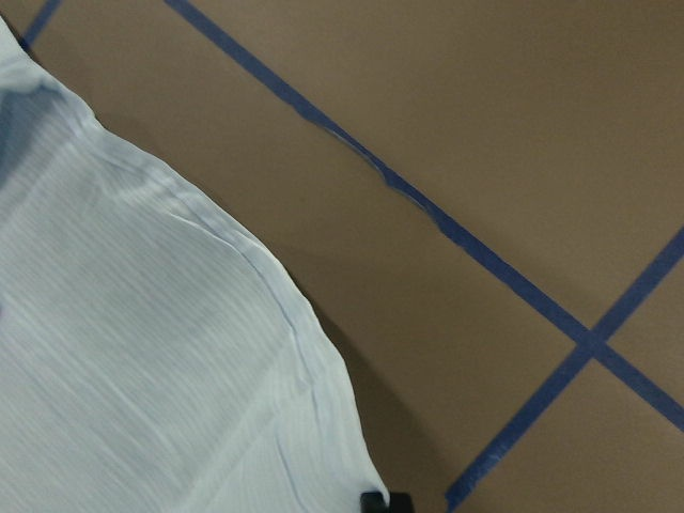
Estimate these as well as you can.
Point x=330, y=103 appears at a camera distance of 298 mm.
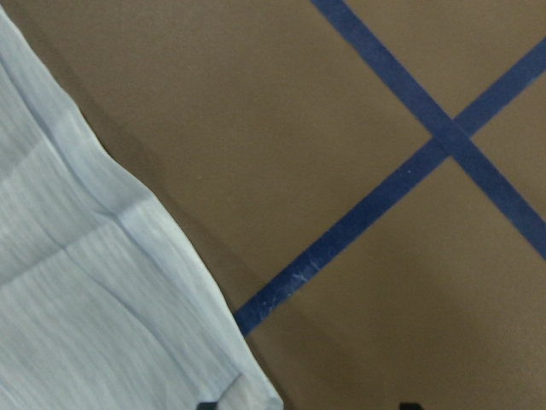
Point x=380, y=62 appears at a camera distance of 162 mm.
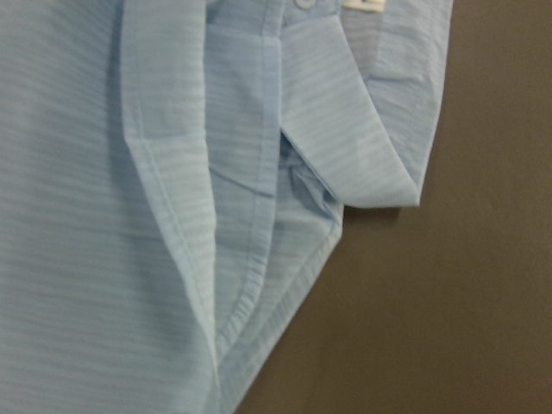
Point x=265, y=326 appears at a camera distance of 194 mm.
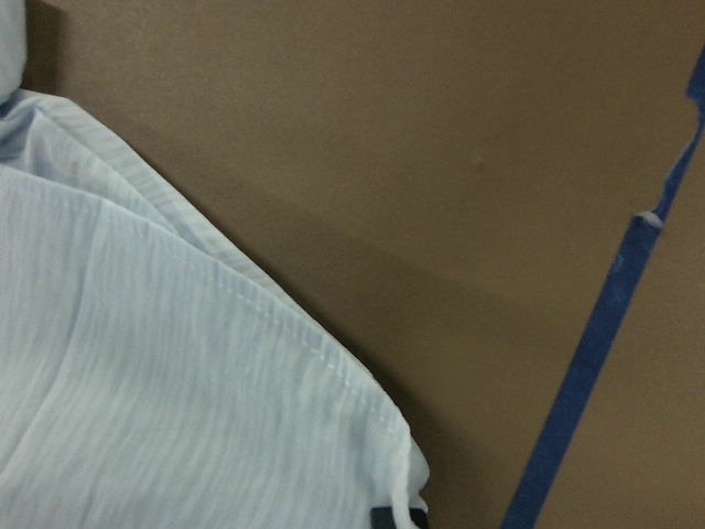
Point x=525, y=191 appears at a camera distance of 174 mm.
